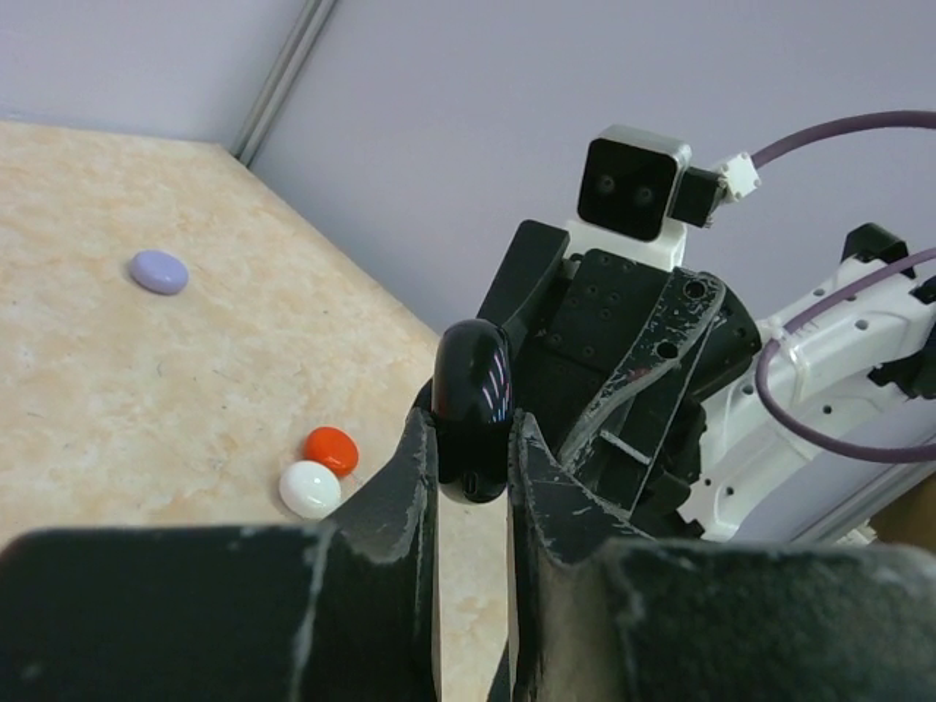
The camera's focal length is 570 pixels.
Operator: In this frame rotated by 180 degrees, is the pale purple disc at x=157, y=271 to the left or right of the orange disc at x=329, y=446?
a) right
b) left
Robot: a
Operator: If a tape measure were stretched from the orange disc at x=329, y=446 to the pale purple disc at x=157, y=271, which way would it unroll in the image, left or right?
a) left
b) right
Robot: a
